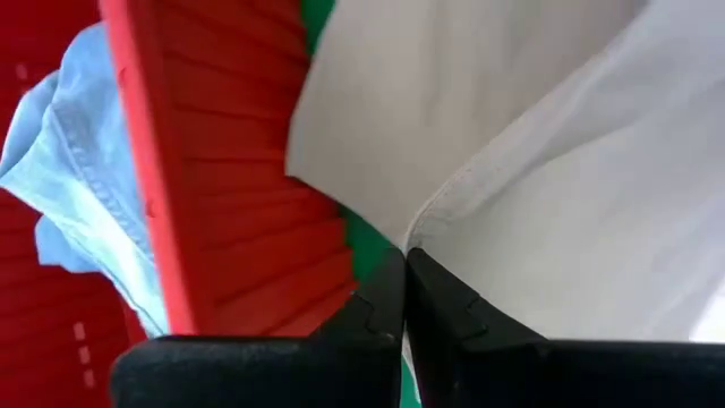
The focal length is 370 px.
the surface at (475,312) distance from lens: 69 millimeters
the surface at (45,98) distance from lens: 246 millimeters
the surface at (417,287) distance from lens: 87 millimeters
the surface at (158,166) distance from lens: 164 millimeters
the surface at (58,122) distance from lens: 214 millimeters
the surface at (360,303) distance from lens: 73 millimeters
